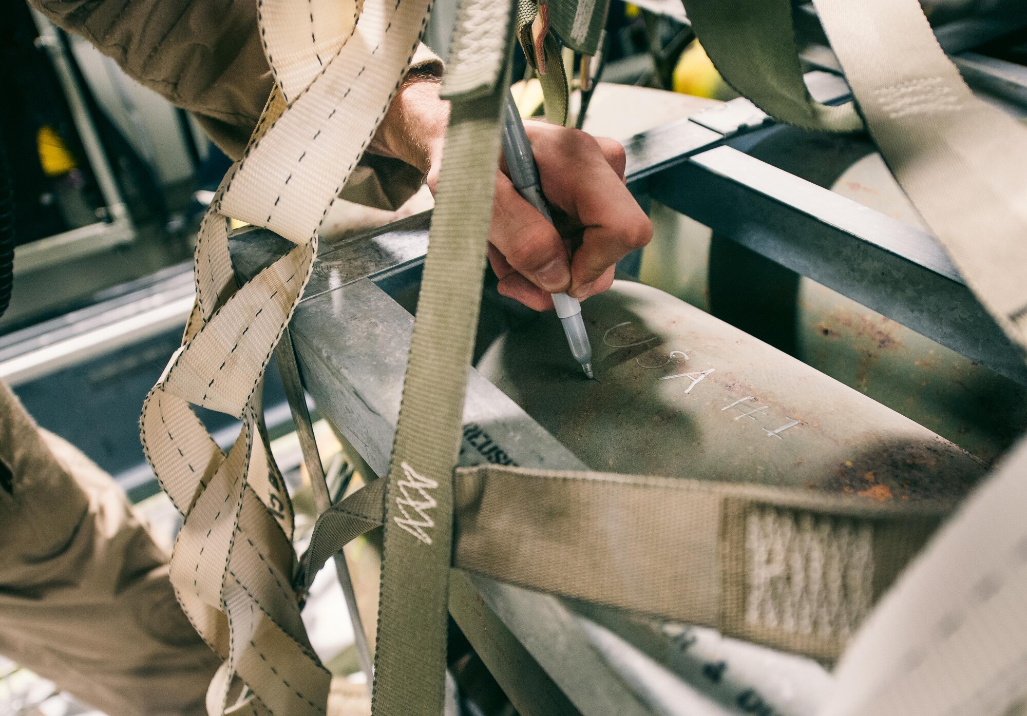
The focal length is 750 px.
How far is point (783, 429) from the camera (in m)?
0.29
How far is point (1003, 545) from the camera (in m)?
0.14
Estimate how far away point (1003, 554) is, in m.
0.14
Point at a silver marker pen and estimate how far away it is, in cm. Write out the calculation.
Location: (537, 199)
Opposite edges: (506, 94), (588, 375)
Size in the image = √((588 - 506)² + (375 - 94)²) = 293 px
Actual size ≈ 12.5 cm
Distance = focal length × actual size / size in the image = 750 × 12.5 / 293 = 32.0 cm
